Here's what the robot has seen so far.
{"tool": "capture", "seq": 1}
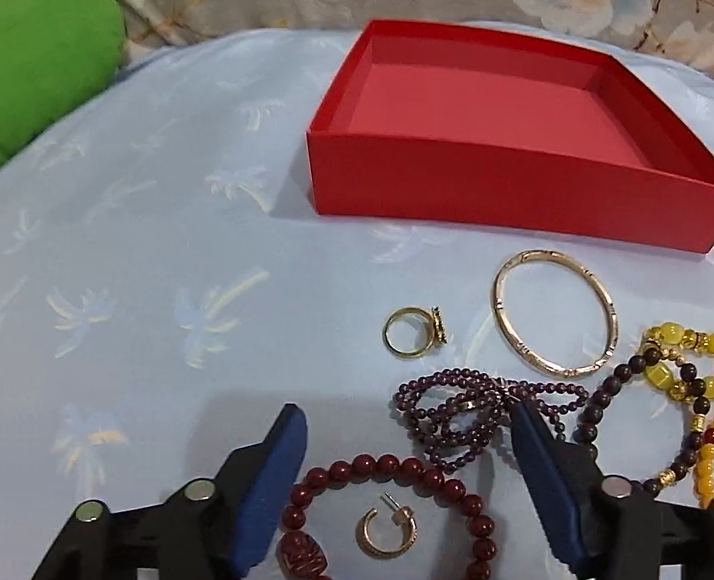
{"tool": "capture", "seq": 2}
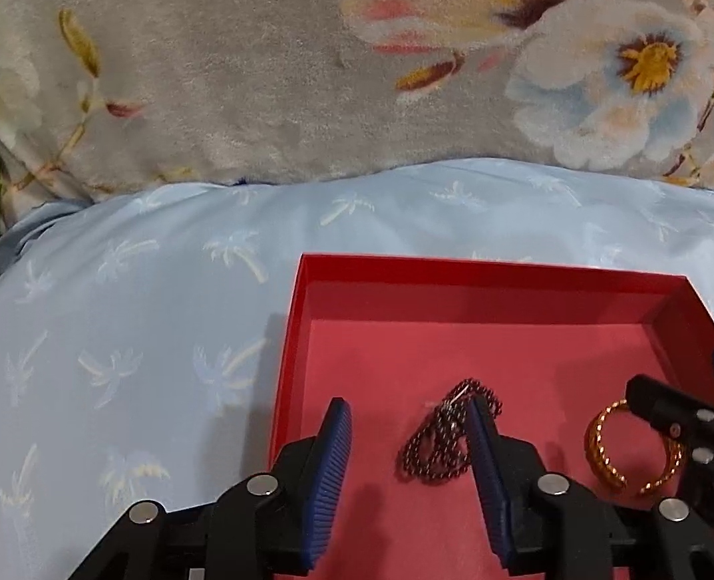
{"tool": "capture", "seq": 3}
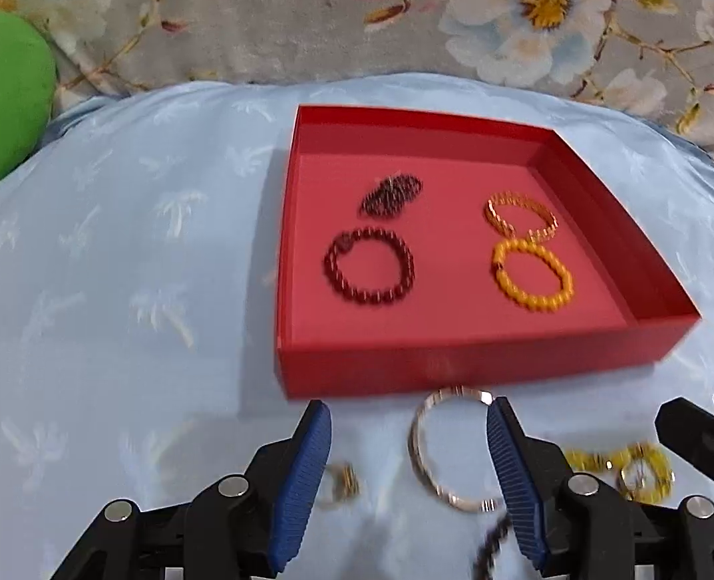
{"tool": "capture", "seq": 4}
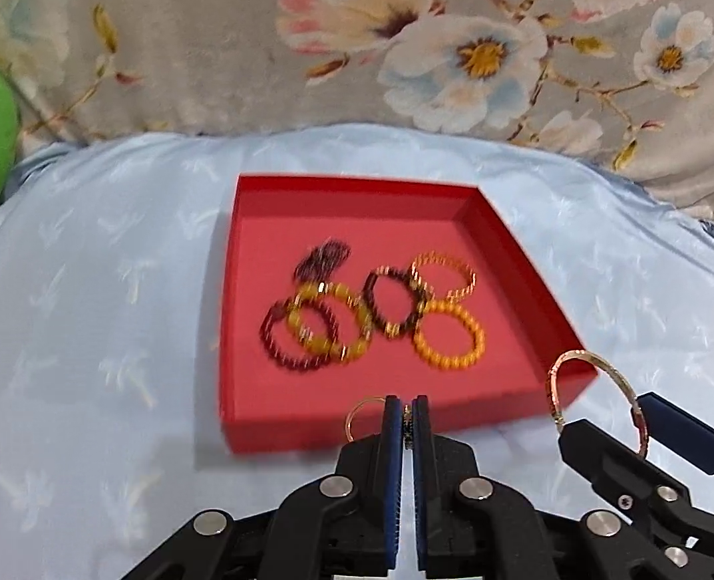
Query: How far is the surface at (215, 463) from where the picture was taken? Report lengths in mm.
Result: 213 millimetres
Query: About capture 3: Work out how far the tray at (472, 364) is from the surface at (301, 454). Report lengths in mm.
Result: 108 millimetres
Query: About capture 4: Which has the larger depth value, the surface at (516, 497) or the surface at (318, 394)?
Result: the surface at (318, 394)
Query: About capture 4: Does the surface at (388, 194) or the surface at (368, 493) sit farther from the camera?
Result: the surface at (388, 194)
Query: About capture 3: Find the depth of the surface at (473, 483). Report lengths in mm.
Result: 167 millimetres
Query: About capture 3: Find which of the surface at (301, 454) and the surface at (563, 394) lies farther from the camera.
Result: the surface at (563, 394)
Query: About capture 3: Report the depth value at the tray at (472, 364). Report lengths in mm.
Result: 177 millimetres
